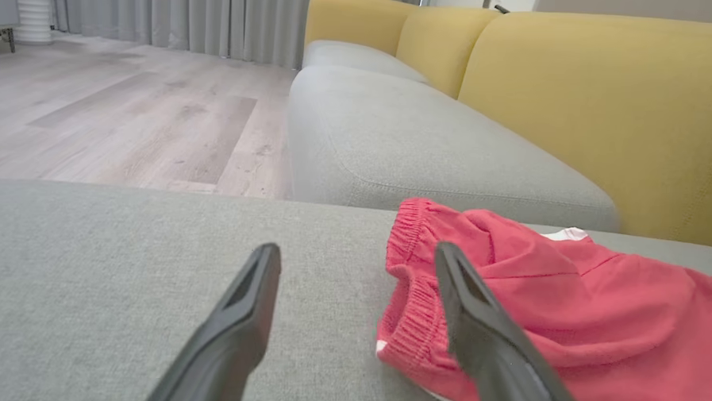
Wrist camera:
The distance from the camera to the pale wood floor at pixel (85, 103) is 1664 millimeters.
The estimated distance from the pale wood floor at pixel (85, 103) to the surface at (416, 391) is 1963 millimeters.
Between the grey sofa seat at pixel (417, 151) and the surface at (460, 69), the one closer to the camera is the grey sofa seat at pixel (417, 151).
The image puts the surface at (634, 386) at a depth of 202 millimeters.
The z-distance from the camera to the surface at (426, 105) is 1048 millimeters.
